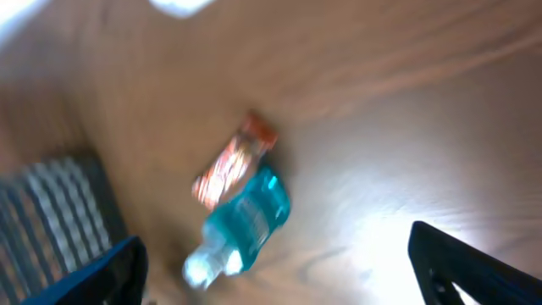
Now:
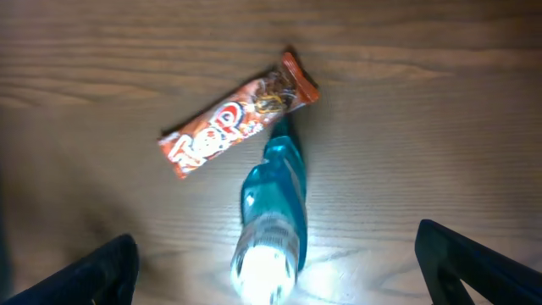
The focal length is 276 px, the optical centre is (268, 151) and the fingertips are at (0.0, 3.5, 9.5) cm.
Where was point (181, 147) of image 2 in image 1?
[203, 189]
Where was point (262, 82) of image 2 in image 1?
[238, 137]
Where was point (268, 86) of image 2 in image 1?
[241, 141]
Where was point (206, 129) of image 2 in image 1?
[213, 175]
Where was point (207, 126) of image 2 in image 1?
[213, 173]
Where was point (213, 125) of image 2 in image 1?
[216, 172]
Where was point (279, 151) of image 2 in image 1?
[247, 188]
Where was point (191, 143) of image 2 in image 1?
[207, 186]
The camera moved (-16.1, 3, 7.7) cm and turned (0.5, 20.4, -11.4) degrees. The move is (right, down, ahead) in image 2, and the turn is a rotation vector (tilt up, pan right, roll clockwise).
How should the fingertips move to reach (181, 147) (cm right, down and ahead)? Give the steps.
In image 1: (203, 189)
Lens distortion: small
Without the rotation = (203, 189) rotated by (-0.5, -20.4, 11.4) degrees = (77, 171)
Parallax in x = 77 - 181 = -104 px
Pixels from centre = 77 - 268 = -191 px
Depth = (focal length * move right - pixels from centre * move ahead) / parallax = (276 * (-16.1) - (-191) * 7.7) / (-104) = (-4443.6 - (-1470.7)) / (-104) = -2972.9 / (-104) = 28.6 cm
Right of the camera = (x - centre x) * depth / focal length = (181 - 268) * 28.6 / 276 = -9.0 cm
Down from the camera = (y - centre y) * depth / focal length = (147 - 151) * 28.6 / 276 = -0.4 cm
Offset = (right, down, depth) - fingertips = (-9.0, -0.4, 28.6) - (0.0, 3.5, 9.5) = (-9.0, -3.9, 19.1) cm
If I closed now, would that point be between the fingertips? no
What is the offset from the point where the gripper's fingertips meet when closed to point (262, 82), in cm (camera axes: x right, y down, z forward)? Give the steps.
In image 1: (238, 137)
Lens distortion: small
Without the rotation = (238, 137) rotated by (-0.5, -20.4, 11.4) degrees = (134, 121)
Parallax in x = 134 - 262 = -128 px
Pixels from centre = 134 - 268 = -134 px
Depth = (focal length * move right - pixels from centre * move ahead) / parallax = (276 * (-16.1) - (-134) * 7.7) / (-128) = (-4443.6 - (-1031.8)) / (-128) = -3411.8 / (-128) = 26.7 cm
Right of the camera = (x - centre x) * depth / focal length = (262 - 268) * 26.7 / 276 = -0.6 cm
Down from the camera = (y - centre y) * depth / focal length = (82 - 151) * 26.7 / 276 = -6.7 cm
Offset = (right, down, depth) - fingertips = (-0.6, -6.7, 26.7) - (0.0, 3.5, 9.5) = (-0.6, -10.2, 17.2) cm
If I closed now, would that point be between the fingertips? no
